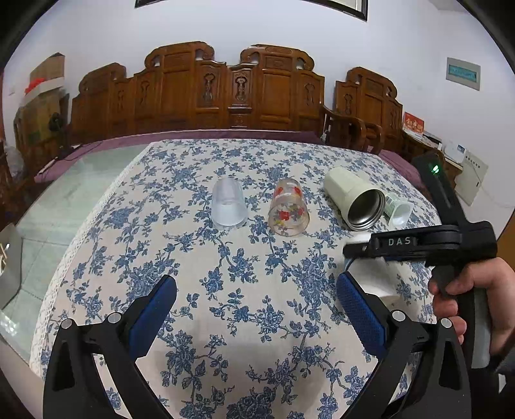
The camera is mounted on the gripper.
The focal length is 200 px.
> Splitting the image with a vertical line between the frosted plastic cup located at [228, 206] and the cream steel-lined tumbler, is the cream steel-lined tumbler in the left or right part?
right
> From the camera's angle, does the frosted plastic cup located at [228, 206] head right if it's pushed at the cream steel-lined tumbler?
yes
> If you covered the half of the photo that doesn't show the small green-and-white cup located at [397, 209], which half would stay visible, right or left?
right
